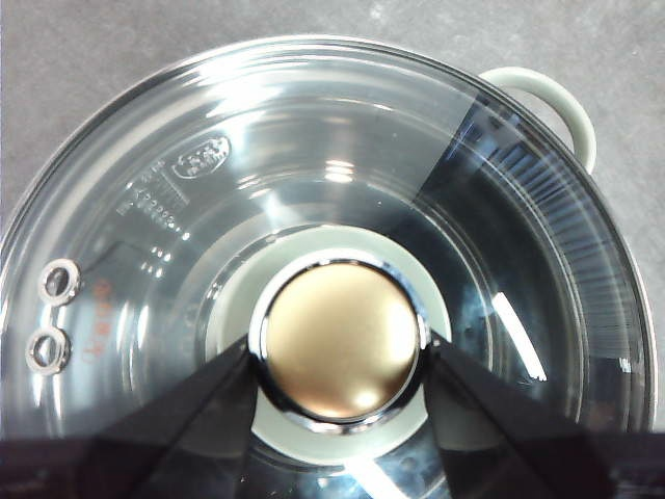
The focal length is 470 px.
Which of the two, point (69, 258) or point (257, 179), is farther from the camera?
point (257, 179)

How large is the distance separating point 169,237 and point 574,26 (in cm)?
35.7

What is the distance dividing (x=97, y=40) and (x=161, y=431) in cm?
34.6

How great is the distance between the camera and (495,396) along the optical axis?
0.09m

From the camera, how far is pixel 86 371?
0.15 metres

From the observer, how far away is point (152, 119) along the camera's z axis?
15.2 cm

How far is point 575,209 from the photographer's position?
165 millimetres

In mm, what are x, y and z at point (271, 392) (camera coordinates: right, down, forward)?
(-16, 32, 107)

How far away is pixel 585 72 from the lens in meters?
0.36

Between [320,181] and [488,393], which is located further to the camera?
[320,181]

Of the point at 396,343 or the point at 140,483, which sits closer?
the point at 140,483

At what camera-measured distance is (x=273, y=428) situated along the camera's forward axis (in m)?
0.12

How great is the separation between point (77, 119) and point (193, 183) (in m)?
0.22

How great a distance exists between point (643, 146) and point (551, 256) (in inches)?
9.80

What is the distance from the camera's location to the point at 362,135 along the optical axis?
16.8 centimetres

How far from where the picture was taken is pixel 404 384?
10.7 centimetres

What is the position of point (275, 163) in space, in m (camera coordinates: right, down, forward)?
(-0.023, -0.031, 0.167)
